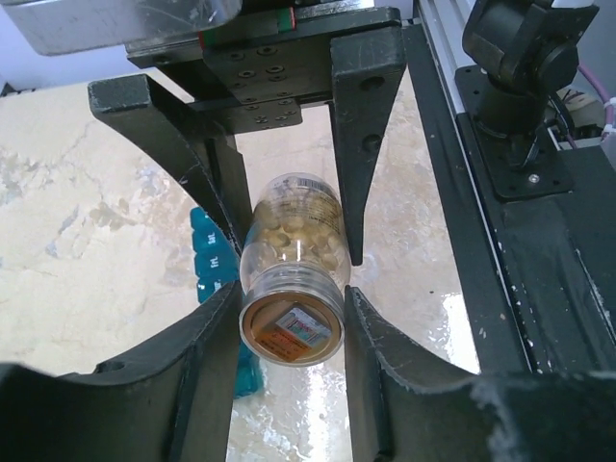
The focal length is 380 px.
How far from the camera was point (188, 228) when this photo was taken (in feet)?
1.390

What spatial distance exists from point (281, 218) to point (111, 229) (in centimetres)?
35.7

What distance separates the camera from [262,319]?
0.136 metres

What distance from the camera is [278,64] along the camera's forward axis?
127 mm

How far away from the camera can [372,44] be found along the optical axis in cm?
10.9

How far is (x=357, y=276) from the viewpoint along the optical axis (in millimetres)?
358

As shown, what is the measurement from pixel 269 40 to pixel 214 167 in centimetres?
6.5

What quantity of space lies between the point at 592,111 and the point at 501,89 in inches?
5.05

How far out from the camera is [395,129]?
447 mm

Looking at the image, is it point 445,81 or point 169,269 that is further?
point 445,81

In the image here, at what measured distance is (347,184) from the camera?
0.532 feet

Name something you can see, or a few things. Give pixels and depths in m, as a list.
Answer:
- tan disc (291, 330): 0.138 m

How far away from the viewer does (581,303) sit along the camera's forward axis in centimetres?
30.5

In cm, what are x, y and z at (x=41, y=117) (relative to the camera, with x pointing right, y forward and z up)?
(-43.5, 59.2, 18.5)

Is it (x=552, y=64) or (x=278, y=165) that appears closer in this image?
(x=552, y=64)

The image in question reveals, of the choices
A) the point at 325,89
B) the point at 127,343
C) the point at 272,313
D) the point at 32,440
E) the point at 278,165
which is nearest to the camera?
the point at 32,440

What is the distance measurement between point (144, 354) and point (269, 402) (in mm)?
260

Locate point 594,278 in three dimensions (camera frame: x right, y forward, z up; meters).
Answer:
(0.235, 0.311, -0.037)
